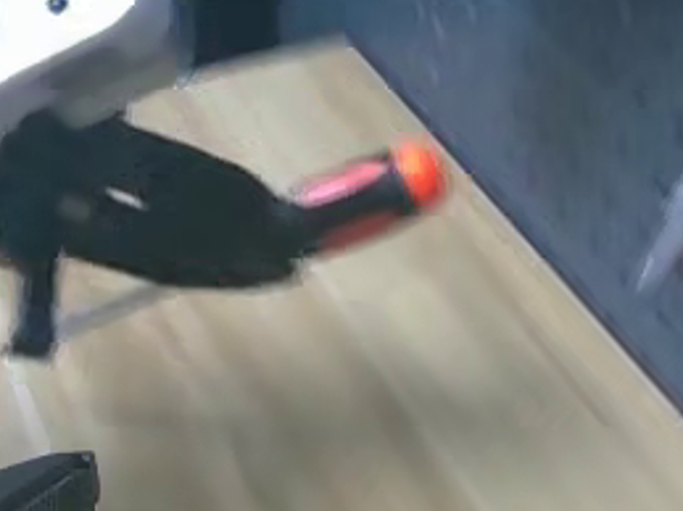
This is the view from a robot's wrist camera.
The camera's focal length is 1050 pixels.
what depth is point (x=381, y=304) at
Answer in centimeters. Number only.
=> 46.2
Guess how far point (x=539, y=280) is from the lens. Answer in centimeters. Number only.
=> 47.8
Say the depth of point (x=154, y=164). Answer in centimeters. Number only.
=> 30.0
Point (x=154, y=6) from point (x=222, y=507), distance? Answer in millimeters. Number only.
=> 203
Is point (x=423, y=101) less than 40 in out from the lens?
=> Yep.
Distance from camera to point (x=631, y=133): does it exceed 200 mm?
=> Yep.
